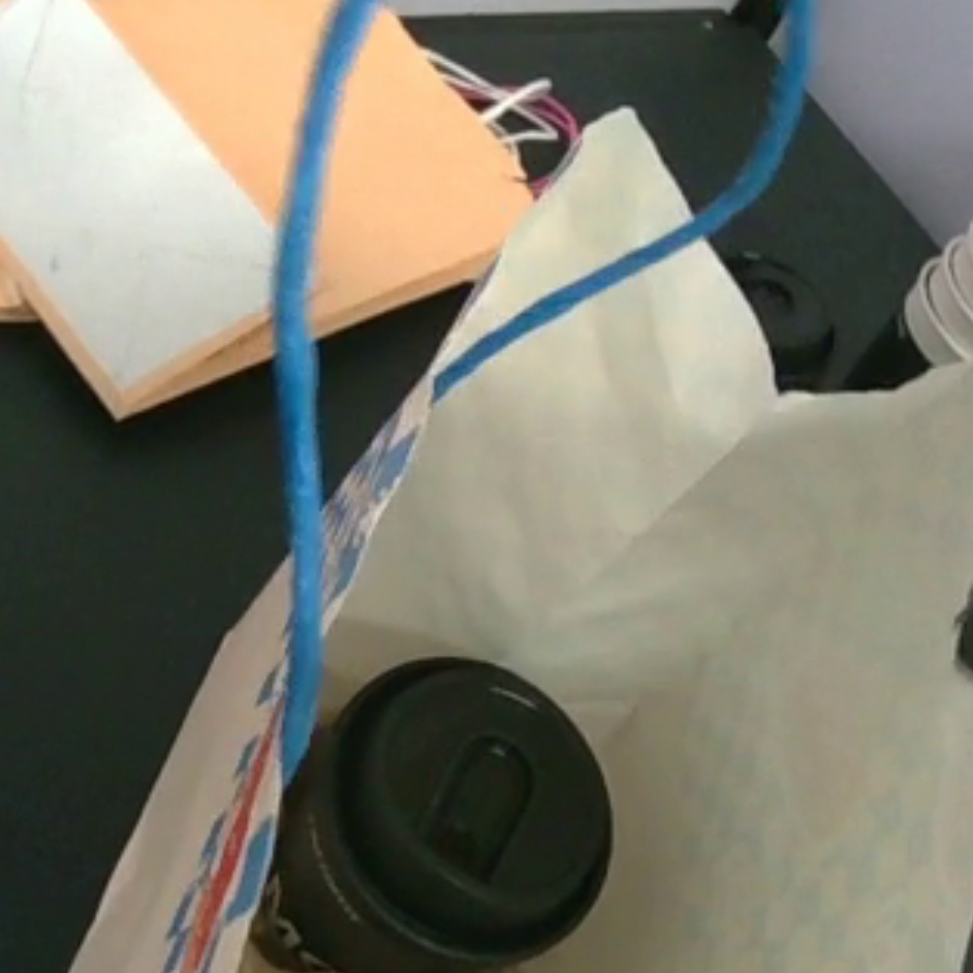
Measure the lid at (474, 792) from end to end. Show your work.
Real span ~ 7.9 cm
Edges: (474, 661), (474, 946)
Span in the image = 946 - 661 = 285 px
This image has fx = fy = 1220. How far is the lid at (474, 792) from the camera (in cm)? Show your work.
Distance from the camera = focal length * real span / span in the image = 1220 * 7.9 / 285 = 33.8 cm
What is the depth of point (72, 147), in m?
0.53
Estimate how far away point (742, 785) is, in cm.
36.0
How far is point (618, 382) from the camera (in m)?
0.30
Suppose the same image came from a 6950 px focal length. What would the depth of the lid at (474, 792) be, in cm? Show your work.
Distance from the camera = focal length * real span / span in the image = 6950 * 7.9 / 285 = 192.6 cm
